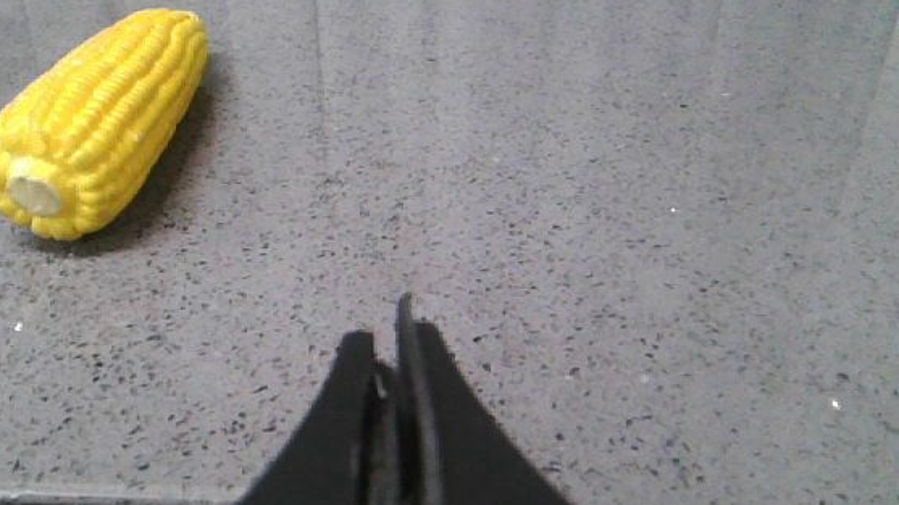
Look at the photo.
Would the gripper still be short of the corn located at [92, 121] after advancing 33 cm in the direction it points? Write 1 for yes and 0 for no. 0
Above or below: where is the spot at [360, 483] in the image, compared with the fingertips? Below.
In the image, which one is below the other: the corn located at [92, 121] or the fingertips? The fingertips.
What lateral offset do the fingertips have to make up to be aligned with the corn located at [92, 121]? 9.8 cm left.
